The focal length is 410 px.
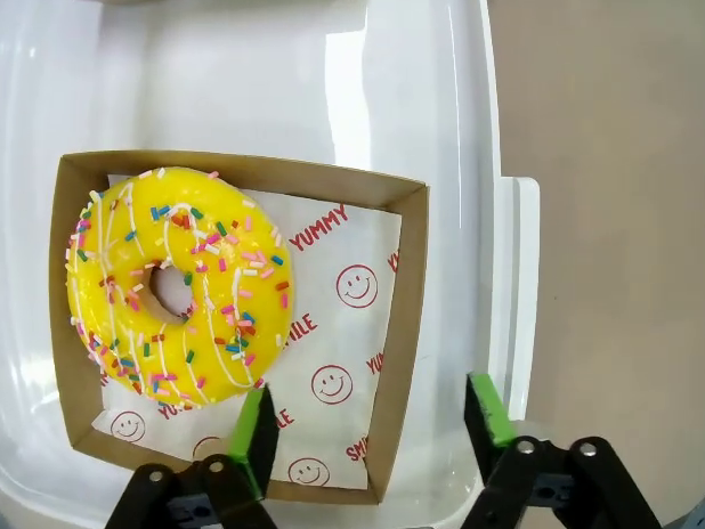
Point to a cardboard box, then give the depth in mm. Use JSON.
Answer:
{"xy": [407, 333], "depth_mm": 158}

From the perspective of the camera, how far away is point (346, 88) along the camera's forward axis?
0.162 m

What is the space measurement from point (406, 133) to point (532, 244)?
6.8cm

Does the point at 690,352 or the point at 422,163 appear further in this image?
the point at 690,352

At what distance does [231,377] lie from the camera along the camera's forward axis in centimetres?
14.1

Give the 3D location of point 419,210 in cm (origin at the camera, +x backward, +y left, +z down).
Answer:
(-15.2, -2.5, -2.0)

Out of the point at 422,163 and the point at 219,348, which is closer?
the point at 219,348

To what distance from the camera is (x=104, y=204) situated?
130 millimetres

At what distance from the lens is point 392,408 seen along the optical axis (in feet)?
0.530

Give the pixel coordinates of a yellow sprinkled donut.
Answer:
(179, 289)

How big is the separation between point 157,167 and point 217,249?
0.144 ft

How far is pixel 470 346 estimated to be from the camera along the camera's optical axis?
173 millimetres

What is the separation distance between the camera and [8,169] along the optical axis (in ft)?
0.518

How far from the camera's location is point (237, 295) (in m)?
0.134

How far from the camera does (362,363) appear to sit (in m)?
0.176

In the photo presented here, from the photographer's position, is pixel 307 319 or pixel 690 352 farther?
pixel 690 352

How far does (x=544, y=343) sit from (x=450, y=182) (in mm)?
93

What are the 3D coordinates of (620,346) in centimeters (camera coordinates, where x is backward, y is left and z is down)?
(-19.0, -14.6, 4.4)

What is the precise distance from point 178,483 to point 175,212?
0.280 feet
